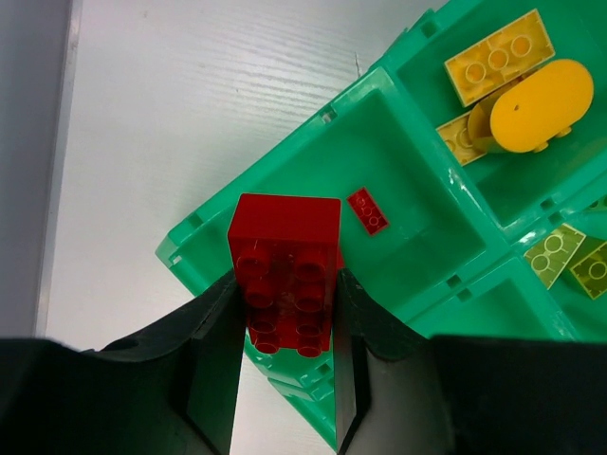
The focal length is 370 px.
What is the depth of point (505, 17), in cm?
24.2
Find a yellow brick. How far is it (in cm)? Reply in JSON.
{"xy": [519, 46], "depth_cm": 22.9}
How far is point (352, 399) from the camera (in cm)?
7.4
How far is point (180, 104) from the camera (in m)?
0.263
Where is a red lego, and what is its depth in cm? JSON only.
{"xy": [283, 237], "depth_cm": 10.0}
